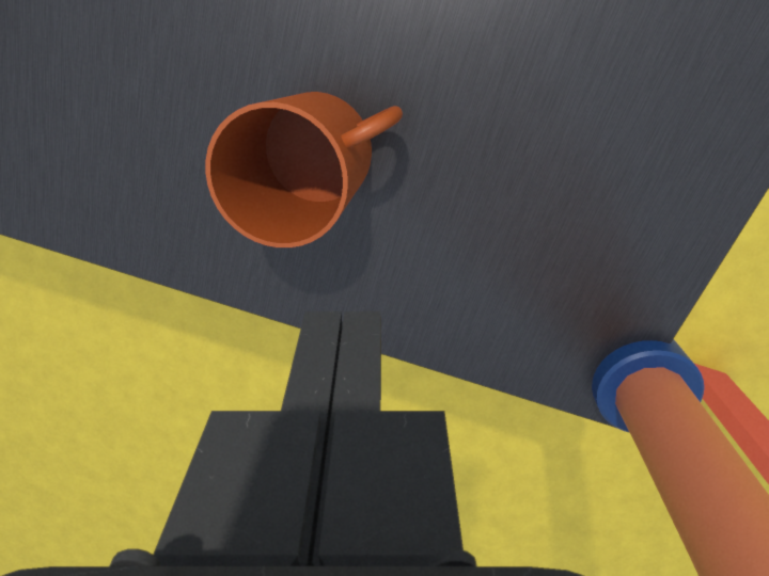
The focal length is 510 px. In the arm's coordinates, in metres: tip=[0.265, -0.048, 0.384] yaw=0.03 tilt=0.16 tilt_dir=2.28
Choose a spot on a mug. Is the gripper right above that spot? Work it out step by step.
Mug: at (291, 165)
Where the gripper would land: (414, 143)
Error right in the picture ≈ -0.101 m
Error up in the picture ≈ -0.019 m
Picture right, in the arm's axes = (cos(yaw), sin(yaw)) = (cos(0.03), sin(0.03)) = (1.000, 0.030)
Picture up, in the arm's axes = (-sin(yaw), cos(yaw)) = (-0.030, 1.000)
Move = error right * picture right + error up * picture up = -0.101 * (1.000, 0.030) + (-0.019) * (-0.030, 1.000) = (-0.100, -0.022) m
Goal = tip + move = (0.265, -0.048) + (-0.100, -0.022) = (0.165, -0.070) m
Length of the move = sqrt((-0.100)^2 + (-0.022)^2) = 0.102 m
Lined up (within 0.02 m)? 0.102 >= 0.02, so no
